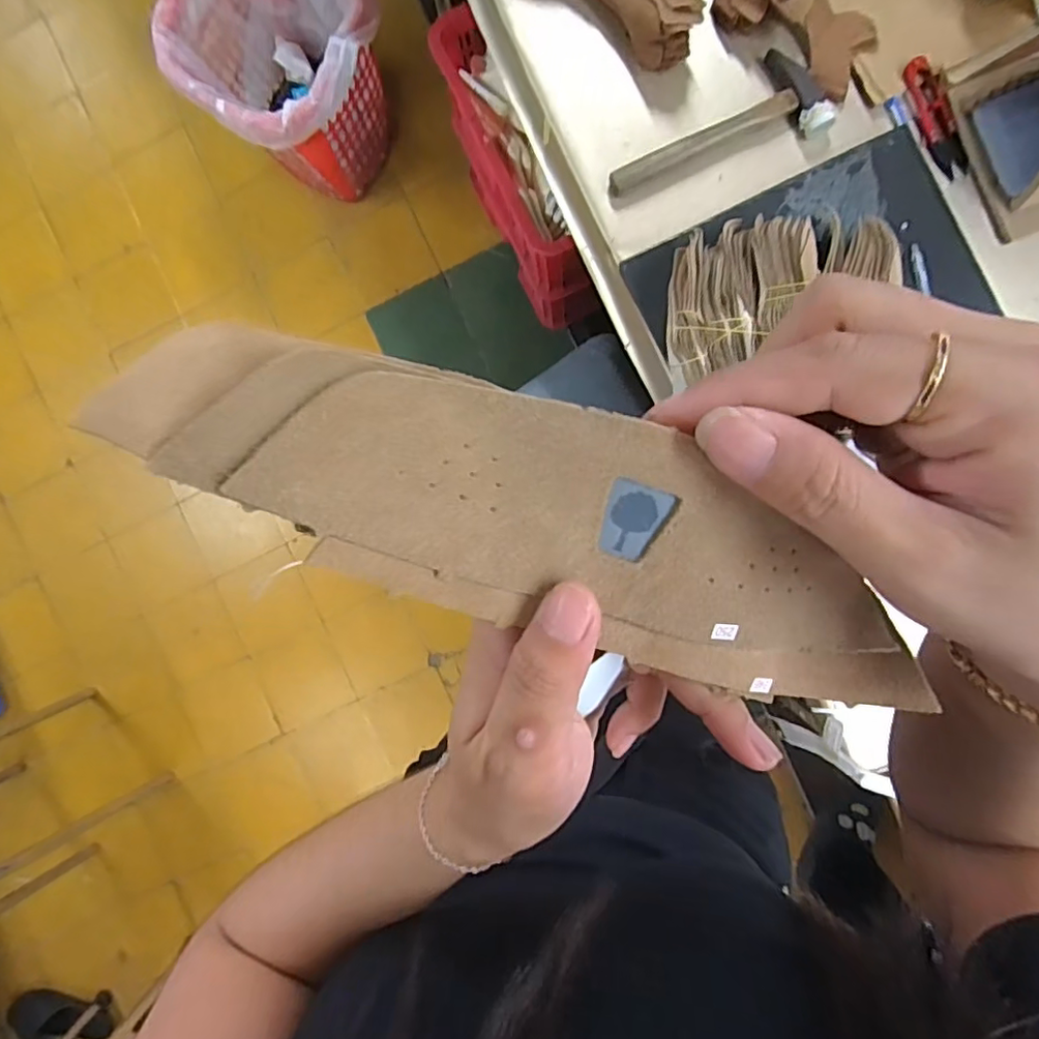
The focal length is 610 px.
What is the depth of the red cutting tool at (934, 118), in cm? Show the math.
Edge pixels: (913, 58), (953, 179)
True size across the line of sight ≈ 12.4 cm
Size in the image = √((953 - 913)² + (179 - 58)²) = 127 px
Depth = focal length · true size / size in the image = 610 · 12.4 / 127 = 59.6 cm
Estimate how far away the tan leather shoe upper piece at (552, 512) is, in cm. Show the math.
Edge pixels: (77, 423), (924, 672)
True size across the line of sight ≈ 23.0 cm
Size in the image = √((924 - 77)² + (672 - 423)²) = 883 px
Depth = focal length · true size / size in the image = 610 · 23.0 / 883 = 15.9 cm
